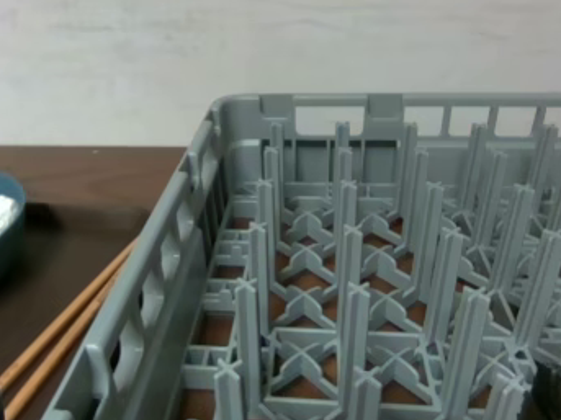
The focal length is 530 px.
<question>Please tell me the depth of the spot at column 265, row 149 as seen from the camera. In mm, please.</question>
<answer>Around 478 mm.</answer>
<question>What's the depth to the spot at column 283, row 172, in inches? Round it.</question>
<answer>The depth is 19 in.</answer>
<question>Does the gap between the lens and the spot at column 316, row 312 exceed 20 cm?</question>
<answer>Yep</answer>
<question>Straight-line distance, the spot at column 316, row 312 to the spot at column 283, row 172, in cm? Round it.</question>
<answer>~18 cm</answer>
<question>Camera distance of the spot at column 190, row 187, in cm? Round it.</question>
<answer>Its depth is about 36 cm.</answer>
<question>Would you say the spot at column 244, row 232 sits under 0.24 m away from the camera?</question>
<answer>Nope</answer>
